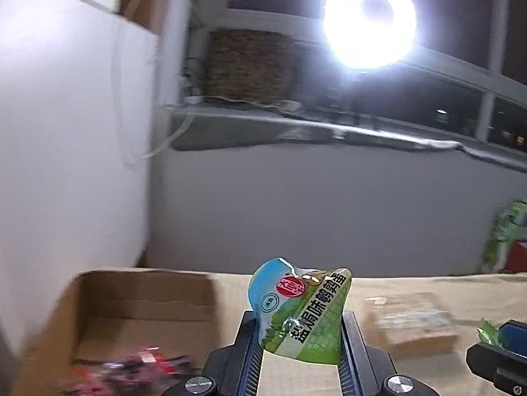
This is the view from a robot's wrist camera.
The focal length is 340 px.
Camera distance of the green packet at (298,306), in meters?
0.104
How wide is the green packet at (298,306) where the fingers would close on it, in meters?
0.030
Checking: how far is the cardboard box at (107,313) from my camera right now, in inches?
13.2
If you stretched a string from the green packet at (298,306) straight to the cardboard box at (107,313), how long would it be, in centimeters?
32.9
